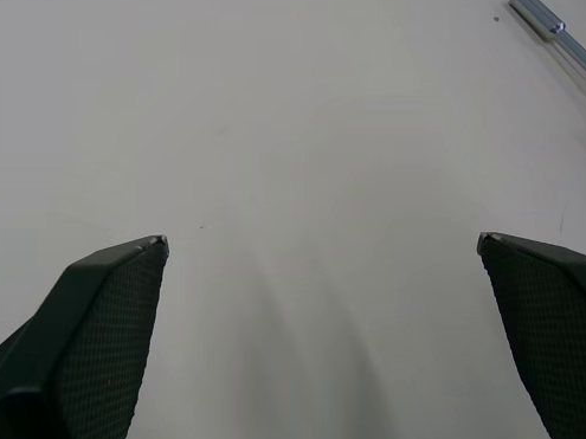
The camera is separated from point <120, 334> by 7 centimeters.
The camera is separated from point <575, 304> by 7 centimeters.
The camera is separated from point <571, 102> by 21 centimeters.
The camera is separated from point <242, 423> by 13 centimeters.
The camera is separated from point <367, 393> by 14 centimeters.
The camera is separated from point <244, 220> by 16 centimeters.
